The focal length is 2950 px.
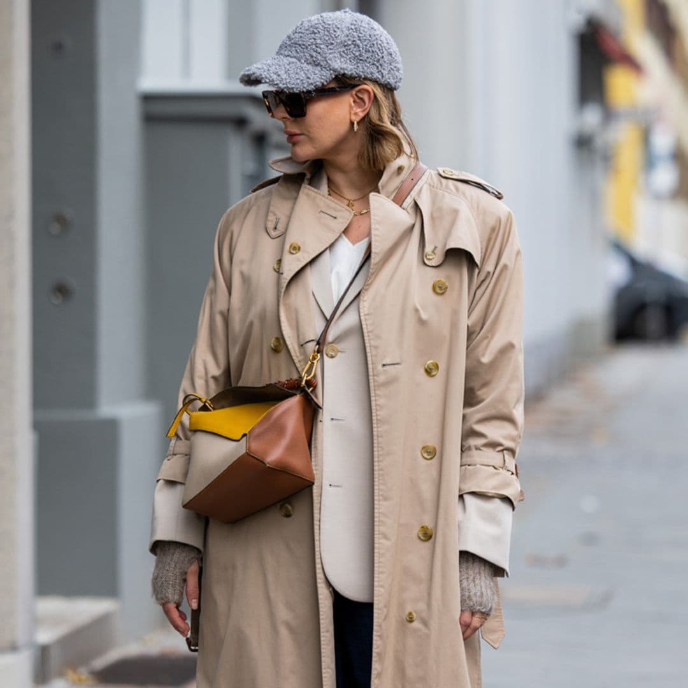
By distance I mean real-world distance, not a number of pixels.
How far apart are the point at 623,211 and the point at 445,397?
68906 mm

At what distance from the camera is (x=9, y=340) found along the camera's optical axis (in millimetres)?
9260

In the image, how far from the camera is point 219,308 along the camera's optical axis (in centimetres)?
584

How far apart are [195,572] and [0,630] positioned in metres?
3.67

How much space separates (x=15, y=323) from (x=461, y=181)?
12.1ft

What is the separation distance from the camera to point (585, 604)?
43.0 ft

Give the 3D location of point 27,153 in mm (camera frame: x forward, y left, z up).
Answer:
(9398, 1009, 606)

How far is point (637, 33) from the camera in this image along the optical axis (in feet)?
227

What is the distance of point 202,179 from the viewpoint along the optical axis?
12.1 metres

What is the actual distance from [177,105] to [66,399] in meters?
1.44

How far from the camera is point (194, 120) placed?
1214cm

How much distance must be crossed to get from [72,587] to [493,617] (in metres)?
5.77

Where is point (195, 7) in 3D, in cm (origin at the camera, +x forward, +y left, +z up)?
(1272, 64, 145)

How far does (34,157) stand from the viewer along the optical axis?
37.6 feet

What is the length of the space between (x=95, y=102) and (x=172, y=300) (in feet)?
3.64

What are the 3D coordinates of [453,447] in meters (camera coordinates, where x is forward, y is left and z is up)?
(5.48, -0.20, -0.19)

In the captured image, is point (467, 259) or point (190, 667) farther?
point (190, 667)

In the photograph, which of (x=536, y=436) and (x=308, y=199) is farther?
(x=536, y=436)

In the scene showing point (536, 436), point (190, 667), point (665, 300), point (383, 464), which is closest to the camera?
point (383, 464)

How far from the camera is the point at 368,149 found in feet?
18.9

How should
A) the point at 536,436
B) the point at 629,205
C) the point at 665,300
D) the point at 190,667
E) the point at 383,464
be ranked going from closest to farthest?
1. the point at 383,464
2. the point at 190,667
3. the point at 536,436
4. the point at 665,300
5. the point at 629,205

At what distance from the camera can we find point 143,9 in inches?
484
